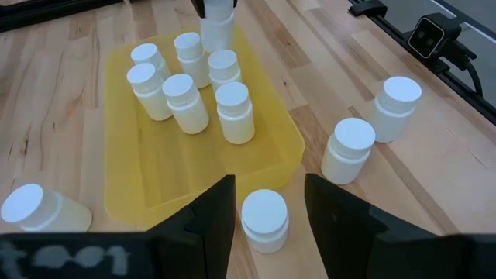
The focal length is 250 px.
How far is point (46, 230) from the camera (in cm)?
23.1
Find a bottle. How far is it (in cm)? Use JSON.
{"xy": [350, 142], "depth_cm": 22.0}
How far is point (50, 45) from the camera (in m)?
0.488
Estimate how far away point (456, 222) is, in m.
0.240
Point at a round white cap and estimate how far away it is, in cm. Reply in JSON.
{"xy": [188, 49], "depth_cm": 32.4}
